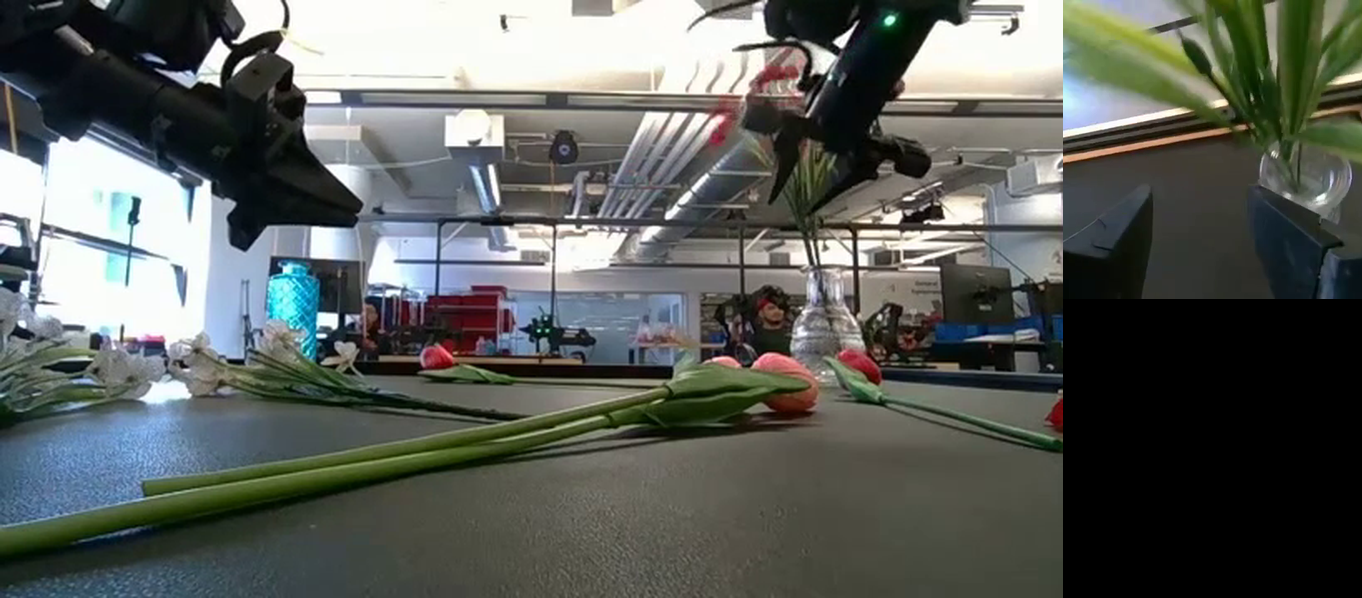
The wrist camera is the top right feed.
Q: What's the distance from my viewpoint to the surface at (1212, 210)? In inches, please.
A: about 11.9 in
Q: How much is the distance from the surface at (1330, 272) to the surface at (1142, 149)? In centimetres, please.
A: about 31.9 cm
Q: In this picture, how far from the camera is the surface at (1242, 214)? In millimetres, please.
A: about 295 mm
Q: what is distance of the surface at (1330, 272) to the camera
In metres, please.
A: about 0.062 m
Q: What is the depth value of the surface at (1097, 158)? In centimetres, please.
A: about 36.3 cm
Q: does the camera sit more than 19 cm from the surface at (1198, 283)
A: yes
